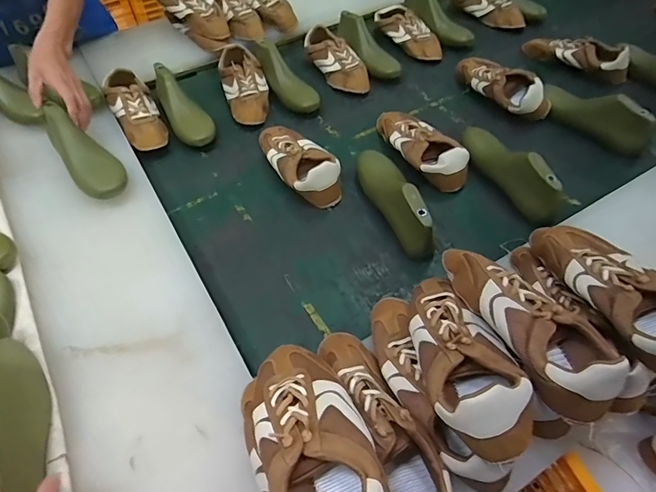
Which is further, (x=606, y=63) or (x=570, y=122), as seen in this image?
(x=606, y=63)

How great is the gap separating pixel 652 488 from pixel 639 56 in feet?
3.335

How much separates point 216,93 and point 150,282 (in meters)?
0.590

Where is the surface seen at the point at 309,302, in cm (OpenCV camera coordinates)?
(-2.9, 9.0, 67.0)

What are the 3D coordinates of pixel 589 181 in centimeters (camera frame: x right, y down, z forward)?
(59.4, -14.6, 95.9)

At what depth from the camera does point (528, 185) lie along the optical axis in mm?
756

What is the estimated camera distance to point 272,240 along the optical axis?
29.43 inches

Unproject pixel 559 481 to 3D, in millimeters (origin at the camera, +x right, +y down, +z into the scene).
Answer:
(361, 365, 651)

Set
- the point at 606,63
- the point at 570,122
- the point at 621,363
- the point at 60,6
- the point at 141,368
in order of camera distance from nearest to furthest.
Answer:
the point at 621,363
the point at 141,368
the point at 60,6
the point at 570,122
the point at 606,63

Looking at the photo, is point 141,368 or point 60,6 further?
point 60,6

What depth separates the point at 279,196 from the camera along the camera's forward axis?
2.648 ft

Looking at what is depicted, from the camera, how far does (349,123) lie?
97.3cm

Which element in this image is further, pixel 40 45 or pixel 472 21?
pixel 472 21

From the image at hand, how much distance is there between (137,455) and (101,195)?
45.1cm

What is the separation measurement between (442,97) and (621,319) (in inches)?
27.41

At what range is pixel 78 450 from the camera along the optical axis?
1.635 feet

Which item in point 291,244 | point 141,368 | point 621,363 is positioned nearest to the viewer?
point 621,363

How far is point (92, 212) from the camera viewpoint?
724 mm

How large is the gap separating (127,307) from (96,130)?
1.408ft

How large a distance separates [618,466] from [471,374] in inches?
22.11

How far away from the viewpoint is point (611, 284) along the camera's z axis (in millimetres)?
514

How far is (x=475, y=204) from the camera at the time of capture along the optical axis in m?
0.806

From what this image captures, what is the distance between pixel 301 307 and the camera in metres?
0.665
